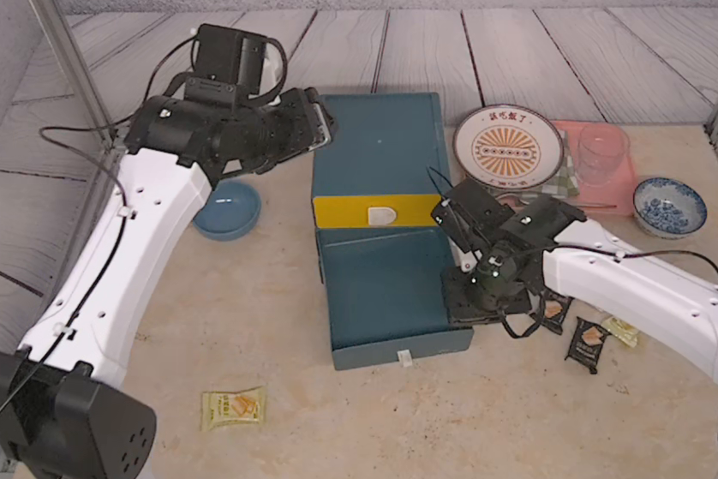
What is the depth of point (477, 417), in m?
0.882
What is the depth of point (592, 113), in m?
1.253
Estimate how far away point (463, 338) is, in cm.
95.9
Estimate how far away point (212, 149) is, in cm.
54.4
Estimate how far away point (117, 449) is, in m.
0.463
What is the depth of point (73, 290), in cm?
46.7
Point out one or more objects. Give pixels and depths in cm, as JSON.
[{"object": "clear glass cup", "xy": [601, 148], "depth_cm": 114.5}, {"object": "blue white patterned bowl", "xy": [667, 208], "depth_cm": 108.9}]
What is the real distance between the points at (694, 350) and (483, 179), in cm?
64.3
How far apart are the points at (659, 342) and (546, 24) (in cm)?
69.5
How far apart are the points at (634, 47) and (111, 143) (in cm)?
98.7
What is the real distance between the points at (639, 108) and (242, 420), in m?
0.907
